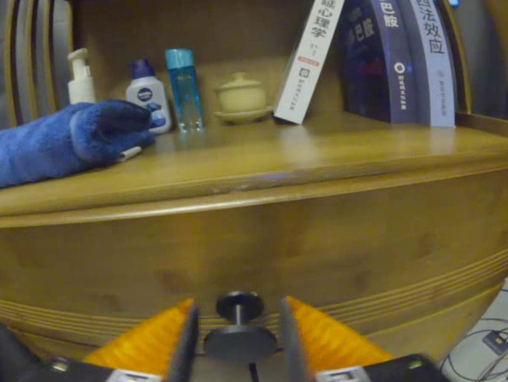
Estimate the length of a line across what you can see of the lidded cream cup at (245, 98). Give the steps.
Physical size ≈ 6.6 cm
Opposite edges: (217, 98), (266, 98)
Apparent size = 266 − 217 = 49 px
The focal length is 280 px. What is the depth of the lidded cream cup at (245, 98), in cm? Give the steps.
Distance from the camera = focal length × physical size ÷ apparent size = 280 × 6.6 ÷ 49 = 37.7 cm
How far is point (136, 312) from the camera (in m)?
0.154
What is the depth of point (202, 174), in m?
0.151
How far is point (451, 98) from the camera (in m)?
0.213
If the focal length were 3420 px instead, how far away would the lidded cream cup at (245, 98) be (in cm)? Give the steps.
Distance from the camera = focal length × physical size ÷ apparent size = 3420 × 6.6 ÷ 49 = 460.7 cm
